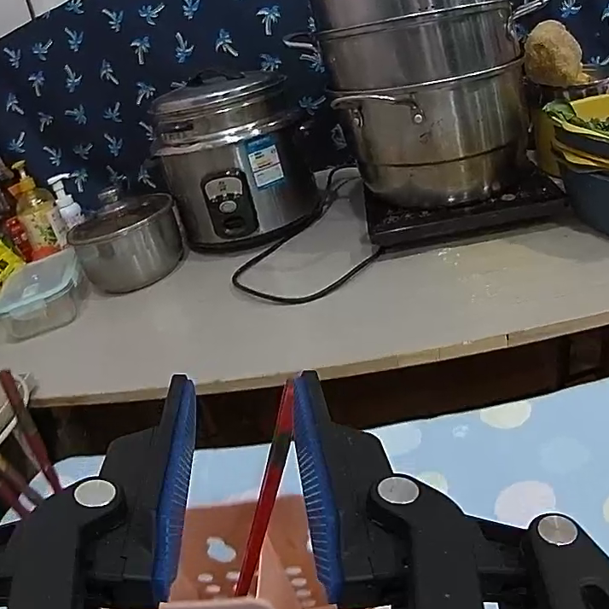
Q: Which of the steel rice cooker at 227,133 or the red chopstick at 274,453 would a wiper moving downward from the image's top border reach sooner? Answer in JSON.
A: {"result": "the steel rice cooker"}
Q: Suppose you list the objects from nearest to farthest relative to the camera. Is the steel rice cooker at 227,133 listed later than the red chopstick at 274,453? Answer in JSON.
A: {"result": "yes"}
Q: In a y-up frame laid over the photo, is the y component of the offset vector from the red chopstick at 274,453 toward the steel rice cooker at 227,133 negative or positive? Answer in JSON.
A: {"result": "positive"}
